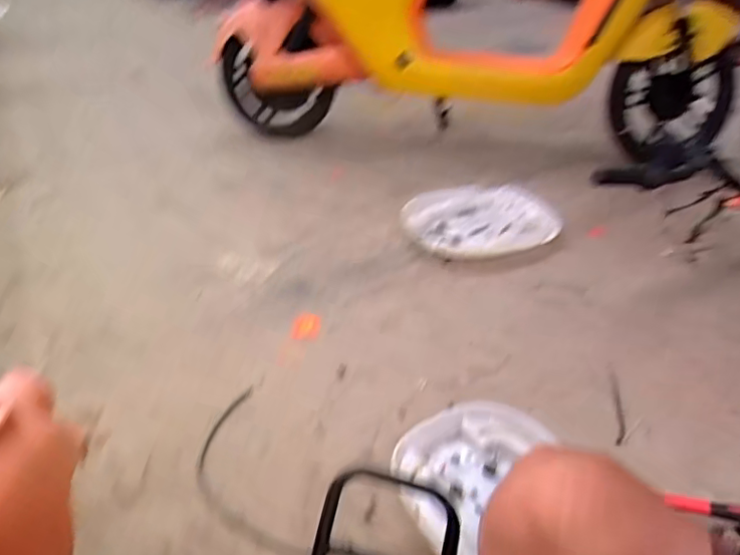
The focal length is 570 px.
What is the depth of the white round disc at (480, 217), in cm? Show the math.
Endpoints: (400, 221), (562, 221)
Real span ≈ 39.7 cm
Span in the image = 562 - 400 = 162 px
Distance = focal length * real span / span in the image = 570 * 39.7 / 162 = 139.7 cm
